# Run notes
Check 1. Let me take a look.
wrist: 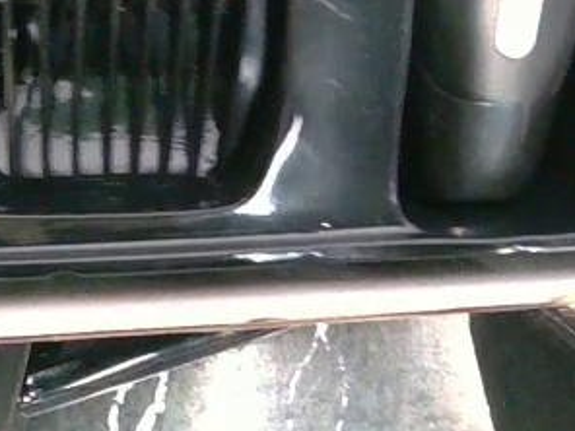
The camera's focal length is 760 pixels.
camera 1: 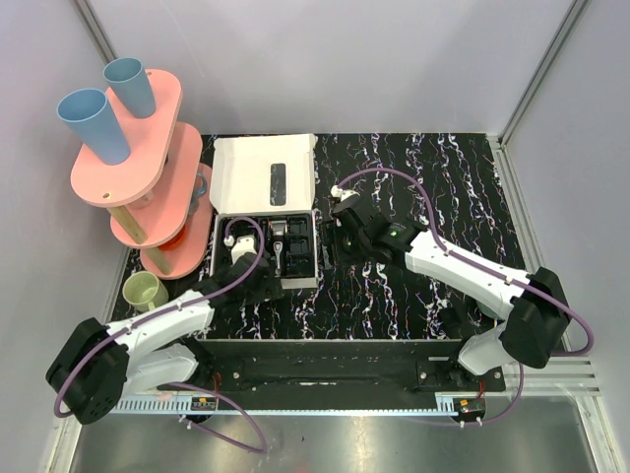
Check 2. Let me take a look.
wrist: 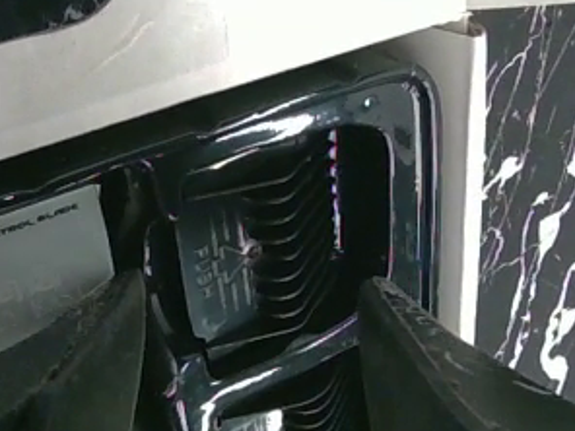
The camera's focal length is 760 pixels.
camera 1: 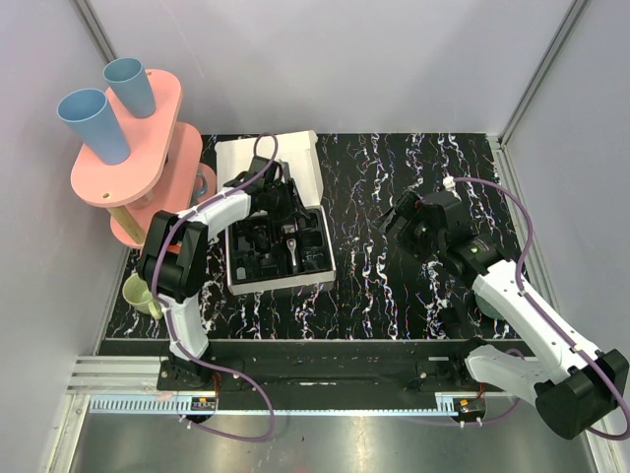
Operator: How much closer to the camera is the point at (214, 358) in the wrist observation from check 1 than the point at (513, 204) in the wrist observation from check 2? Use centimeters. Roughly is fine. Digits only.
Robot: 12
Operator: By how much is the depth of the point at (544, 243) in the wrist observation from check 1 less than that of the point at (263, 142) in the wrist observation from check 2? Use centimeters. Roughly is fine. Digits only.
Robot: 2
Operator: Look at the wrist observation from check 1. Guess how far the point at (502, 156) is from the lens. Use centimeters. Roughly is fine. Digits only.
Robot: 13
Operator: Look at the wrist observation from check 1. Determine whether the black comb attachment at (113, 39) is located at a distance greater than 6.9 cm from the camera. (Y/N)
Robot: Y
